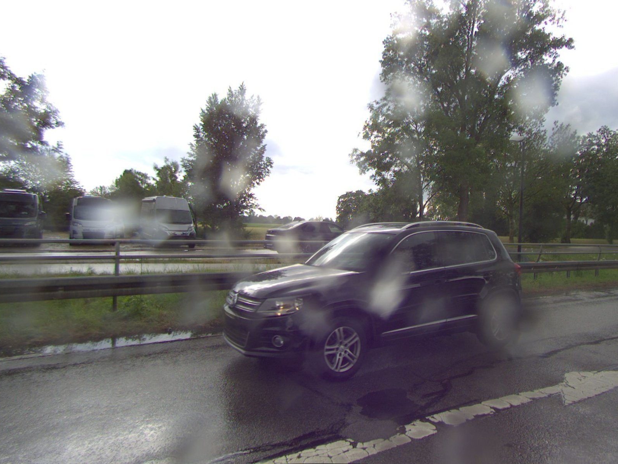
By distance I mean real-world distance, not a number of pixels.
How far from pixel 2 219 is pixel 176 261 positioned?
11120mm

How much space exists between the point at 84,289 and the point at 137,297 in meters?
0.80

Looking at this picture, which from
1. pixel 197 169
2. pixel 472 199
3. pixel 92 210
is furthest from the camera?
pixel 472 199

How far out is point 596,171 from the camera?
43694 mm

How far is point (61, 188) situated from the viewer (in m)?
52.2

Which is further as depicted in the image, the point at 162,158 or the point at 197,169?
the point at 162,158

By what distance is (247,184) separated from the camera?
111ft

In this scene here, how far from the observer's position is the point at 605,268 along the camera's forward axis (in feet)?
50.5

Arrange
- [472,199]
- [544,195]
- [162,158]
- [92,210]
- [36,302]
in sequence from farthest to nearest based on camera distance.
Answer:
[162,158], [544,195], [472,199], [92,210], [36,302]

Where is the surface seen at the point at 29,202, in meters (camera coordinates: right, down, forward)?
(-14.28, -1.44, 20.14)

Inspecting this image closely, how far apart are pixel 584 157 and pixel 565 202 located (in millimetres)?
6724

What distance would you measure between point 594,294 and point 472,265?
6994 millimetres

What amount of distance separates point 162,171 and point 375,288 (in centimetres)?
5236

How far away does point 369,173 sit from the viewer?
1295 inches

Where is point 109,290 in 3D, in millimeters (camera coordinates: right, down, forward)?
(-3057, 870, 5984)

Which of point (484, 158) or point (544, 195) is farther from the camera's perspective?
point (544, 195)

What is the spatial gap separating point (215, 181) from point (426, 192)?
697 inches

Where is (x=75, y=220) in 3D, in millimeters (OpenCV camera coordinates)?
(-11739, -526, 19711)

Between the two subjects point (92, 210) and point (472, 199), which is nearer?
point (92, 210)

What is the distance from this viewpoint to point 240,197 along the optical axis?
3203cm

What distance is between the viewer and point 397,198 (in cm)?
3088

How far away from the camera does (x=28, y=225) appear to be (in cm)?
1790

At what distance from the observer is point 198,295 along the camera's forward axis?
7.84m
